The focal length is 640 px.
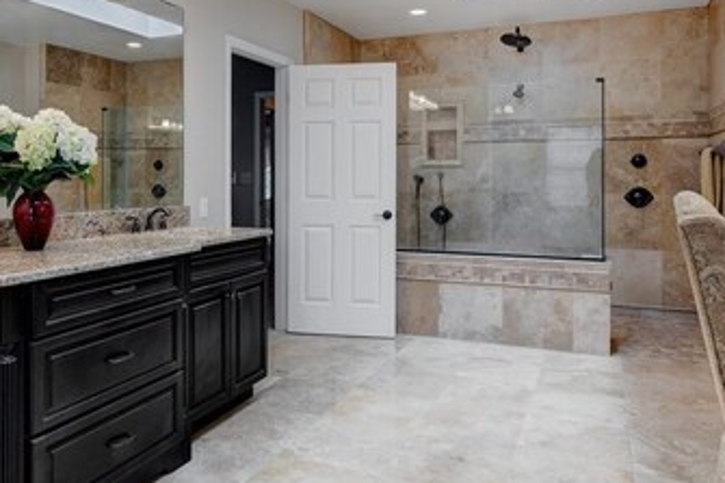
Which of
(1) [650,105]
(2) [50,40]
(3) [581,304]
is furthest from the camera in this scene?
(1) [650,105]

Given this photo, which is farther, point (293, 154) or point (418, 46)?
point (418, 46)

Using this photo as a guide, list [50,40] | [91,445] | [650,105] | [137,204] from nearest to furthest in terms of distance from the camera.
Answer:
[91,445], [50,40], [137,204], [650,105]

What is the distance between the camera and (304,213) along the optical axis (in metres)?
4.88

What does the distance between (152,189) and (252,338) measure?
3.18 ft

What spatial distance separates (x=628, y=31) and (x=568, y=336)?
288cm

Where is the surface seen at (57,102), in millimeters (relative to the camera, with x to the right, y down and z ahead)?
(-1399, -635, 2781)

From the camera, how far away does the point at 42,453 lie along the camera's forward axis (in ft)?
6.46

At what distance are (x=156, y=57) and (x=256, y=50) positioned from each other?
3.68 feet

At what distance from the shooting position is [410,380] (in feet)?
12.6

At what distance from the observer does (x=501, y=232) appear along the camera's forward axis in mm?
5257

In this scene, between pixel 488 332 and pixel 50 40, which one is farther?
pixel 488 332

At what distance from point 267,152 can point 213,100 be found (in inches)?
91.3

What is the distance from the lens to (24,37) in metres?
2.62

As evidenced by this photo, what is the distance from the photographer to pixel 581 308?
178 inches

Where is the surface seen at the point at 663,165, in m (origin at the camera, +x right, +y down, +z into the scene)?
(2.57, -0.68, 5.72)

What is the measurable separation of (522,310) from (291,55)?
2552 mm

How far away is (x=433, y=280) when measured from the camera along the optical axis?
4.88 meters

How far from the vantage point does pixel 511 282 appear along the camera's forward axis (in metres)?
4.68

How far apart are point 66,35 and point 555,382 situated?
3.20m

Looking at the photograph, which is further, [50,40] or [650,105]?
[650,105]

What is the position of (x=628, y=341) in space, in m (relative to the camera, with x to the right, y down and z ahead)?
(1.87, 0.68, 4.84)

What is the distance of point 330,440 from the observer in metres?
2.98
